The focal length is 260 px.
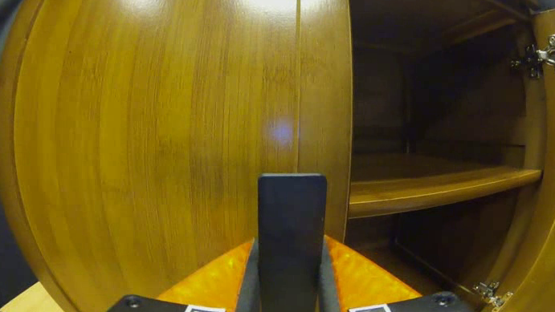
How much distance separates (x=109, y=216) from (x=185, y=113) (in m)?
0.09

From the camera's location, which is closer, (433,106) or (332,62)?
(332,62)

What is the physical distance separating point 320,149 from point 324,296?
9.2 cm

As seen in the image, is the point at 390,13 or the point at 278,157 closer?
the point at 278,157

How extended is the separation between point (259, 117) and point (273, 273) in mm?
94

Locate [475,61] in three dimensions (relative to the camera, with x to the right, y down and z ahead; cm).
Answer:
(30.4, -15.4, 28.2)

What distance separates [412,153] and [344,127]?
402mm

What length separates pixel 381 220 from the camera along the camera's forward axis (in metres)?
0.57

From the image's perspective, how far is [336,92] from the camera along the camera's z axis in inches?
5.70

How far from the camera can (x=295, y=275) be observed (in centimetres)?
11.4

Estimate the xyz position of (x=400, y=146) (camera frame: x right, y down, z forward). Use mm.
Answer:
(267, -18, 514)

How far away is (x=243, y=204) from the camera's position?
0.484ft

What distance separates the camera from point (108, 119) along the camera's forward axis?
129 millimetres

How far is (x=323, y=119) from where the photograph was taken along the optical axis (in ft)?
0.48

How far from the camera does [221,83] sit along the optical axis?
0.14 meters

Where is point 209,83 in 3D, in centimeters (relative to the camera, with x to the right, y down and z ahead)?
(-3.9, -4.6, 13.5)

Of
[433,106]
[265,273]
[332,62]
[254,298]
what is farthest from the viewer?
[433,106]

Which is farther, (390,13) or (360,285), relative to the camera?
(390,13)

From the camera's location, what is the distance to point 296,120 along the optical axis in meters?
0.14

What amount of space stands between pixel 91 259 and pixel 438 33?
499mm

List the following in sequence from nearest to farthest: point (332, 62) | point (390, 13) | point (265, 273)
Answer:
1. point (265, 273)
2. point (332, 62)
3. point (390, 13)

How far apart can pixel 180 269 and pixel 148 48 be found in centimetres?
16.1

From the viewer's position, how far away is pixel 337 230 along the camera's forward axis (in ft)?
0.52
